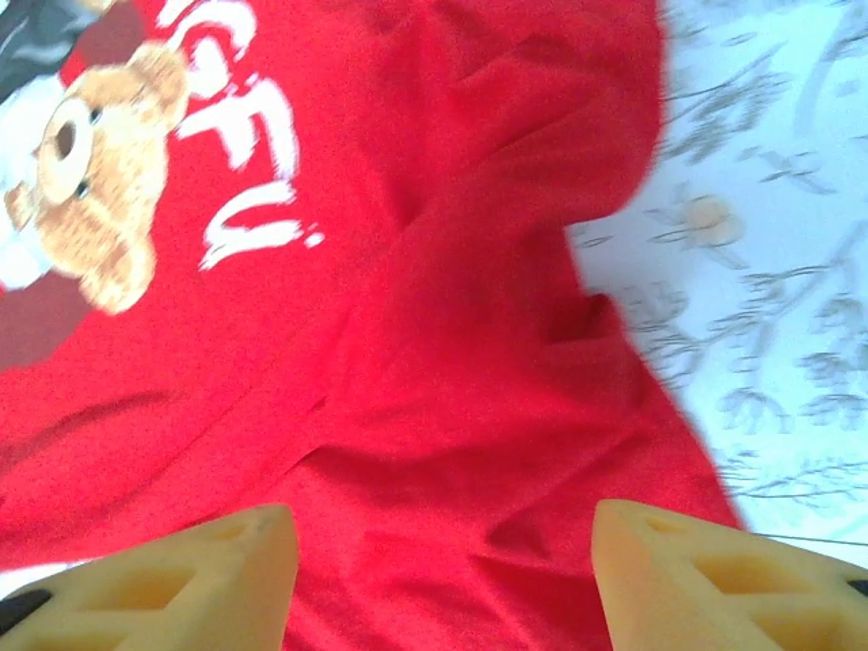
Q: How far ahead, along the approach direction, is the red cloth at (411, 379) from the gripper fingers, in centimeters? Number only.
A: 8.4
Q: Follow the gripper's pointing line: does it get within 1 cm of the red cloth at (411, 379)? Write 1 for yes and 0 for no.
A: 0
